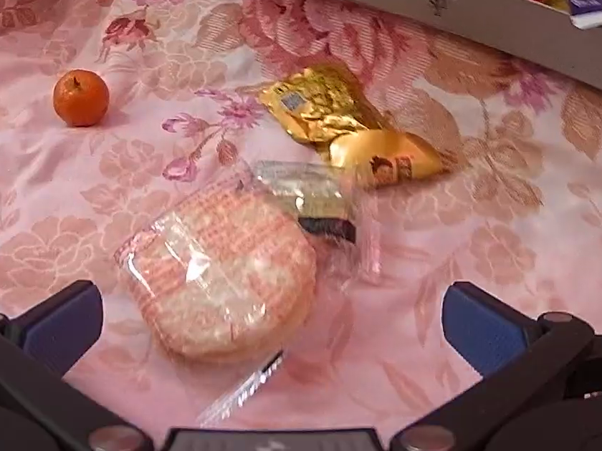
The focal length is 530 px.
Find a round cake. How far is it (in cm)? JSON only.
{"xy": [222, 273], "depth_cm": 19.9}
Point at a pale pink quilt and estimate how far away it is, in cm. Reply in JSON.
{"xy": [576, 202], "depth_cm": 26.4}
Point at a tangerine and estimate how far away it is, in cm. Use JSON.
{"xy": [79, 91], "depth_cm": 30.2}
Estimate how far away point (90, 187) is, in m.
0.275
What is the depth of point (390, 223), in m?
0.259
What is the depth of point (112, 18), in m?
0.402
